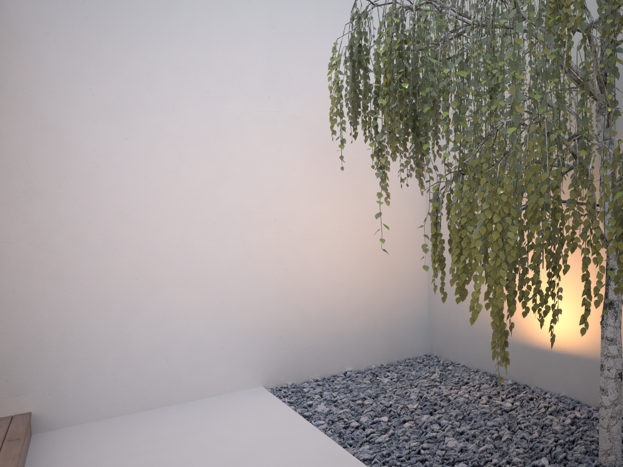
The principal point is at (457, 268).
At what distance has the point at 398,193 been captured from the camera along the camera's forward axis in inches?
172

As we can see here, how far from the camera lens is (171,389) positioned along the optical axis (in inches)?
134

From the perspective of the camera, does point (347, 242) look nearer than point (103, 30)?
No

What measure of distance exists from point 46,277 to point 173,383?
983 millimetres

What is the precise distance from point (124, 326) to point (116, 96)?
1425 millimetres

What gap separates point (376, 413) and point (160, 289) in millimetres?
1650

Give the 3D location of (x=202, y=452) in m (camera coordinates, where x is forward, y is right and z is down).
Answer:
(2.64, -1.29, 0.95)

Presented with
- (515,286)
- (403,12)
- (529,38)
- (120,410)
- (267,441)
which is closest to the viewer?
(529,38)

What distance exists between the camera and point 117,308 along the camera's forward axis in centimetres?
321

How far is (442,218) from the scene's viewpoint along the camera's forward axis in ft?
14.3

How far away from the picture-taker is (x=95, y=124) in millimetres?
3097

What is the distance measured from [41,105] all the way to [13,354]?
56.5 inches

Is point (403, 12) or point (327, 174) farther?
point (327, 174)

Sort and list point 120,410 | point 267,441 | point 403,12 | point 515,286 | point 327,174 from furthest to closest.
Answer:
point 327,174, point 120,410, point 267,441, point 403,12, point 515,286

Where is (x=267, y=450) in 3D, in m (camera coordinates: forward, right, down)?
(2.64, -0.95, 0.94)

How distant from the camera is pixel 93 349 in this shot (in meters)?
3.15

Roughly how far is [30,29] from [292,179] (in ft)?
5.47

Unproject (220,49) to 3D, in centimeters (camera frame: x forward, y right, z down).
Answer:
(349, -163, -149)

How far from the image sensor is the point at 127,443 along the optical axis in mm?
2802

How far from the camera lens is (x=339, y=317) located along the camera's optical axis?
4102mm

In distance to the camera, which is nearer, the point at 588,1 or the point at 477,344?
the point at 588,1

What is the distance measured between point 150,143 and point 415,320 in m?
2.41

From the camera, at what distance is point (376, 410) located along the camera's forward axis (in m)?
3.27
